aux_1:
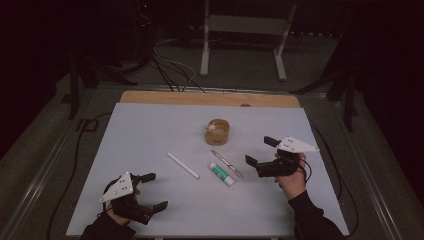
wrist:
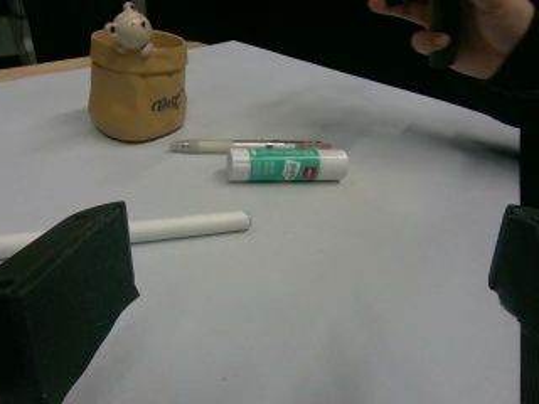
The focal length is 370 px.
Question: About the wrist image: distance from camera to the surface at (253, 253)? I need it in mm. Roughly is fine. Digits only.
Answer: 226

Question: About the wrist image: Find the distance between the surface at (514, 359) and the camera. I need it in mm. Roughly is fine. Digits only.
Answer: 185

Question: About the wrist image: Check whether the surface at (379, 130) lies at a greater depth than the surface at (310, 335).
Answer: yes

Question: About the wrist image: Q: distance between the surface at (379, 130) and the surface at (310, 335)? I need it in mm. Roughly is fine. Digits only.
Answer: 301

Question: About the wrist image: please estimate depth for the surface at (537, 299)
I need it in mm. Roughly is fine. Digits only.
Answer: 73

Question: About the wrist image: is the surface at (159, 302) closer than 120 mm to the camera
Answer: no

